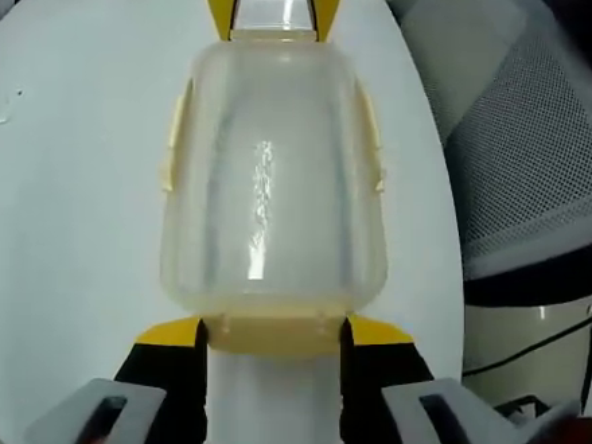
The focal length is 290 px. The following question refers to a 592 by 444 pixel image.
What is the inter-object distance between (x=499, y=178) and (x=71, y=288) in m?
0.41

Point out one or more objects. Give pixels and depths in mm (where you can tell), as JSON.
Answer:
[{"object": "white bench", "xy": [51, 198], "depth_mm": 216}, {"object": "clear container", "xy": [273, 180]}]

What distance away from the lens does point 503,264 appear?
0.20m

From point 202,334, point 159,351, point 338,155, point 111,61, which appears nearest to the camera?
point 159,351

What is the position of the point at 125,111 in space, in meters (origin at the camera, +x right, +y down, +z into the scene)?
(-0.184, -0.115, 0.251)

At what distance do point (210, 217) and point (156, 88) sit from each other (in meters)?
0.19

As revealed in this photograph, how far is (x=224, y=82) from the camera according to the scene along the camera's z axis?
20.2 cm

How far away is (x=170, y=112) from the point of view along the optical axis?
25.1 centimetres

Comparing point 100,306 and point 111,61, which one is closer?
point 100,306

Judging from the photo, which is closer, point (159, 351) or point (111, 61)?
point (159, 351)

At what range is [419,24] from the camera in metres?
0.32

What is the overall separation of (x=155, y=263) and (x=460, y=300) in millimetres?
257

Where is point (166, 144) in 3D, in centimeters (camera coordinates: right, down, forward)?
(-12.2, -7.0, 24.0)

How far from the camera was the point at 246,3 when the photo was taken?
31.8 centimetres

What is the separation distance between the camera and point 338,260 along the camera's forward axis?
18.6 centimetres

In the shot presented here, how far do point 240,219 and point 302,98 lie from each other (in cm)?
10.8

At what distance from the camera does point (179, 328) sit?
0.324ft

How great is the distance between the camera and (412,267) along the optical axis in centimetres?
22.0
